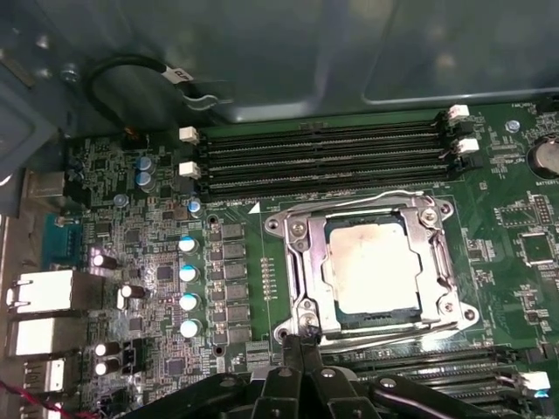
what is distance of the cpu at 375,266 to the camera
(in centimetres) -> 17.4 centimetres.
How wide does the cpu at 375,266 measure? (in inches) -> 1.9 inches.
